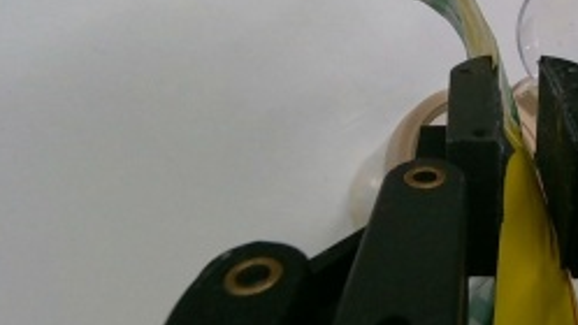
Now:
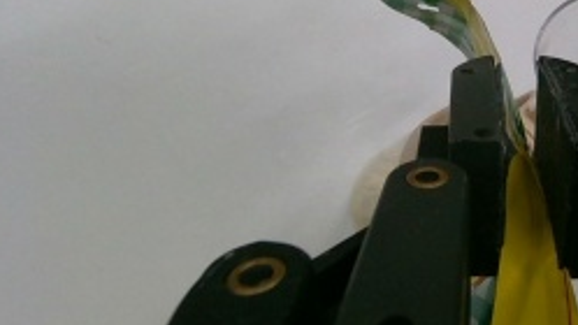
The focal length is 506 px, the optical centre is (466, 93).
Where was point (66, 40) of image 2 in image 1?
[62, 51]
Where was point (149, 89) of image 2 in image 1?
[144, 95]
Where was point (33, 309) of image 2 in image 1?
[32, 314]
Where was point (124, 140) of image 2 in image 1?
[120, 146]
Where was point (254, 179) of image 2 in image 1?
[250, 181]
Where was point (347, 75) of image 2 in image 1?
[341, 75]
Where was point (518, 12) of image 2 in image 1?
[516, 7]
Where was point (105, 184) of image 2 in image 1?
[102, 189]
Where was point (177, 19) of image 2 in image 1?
[171, 27]
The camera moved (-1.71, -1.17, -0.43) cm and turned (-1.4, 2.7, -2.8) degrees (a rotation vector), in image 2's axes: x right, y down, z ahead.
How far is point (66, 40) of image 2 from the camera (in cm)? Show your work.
In image 1: (62, 51)
Lens distortion: too large to triangulate
Depth by eye ≈ 24.9 cm
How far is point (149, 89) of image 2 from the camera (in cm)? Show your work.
In image 1: (144, 95)
Lens distortion: small
With the camera's turn undone = (144, 95) rotated by (1.4, -2.7, 2.8) degrees = (110, 66)
Disparity in x = 110 - 149 = -39 px
Pixels from centre = 110 - 466 = -356 px
Depth = (focal length × move right - pixels from centre × move ahead) / disparity = (506 × (-1.71) - (-356) × (-0.43)) / (-39) = (-865.26 - 153.08) / (-39) = -1018.34 / (-39) = 26.1 cm
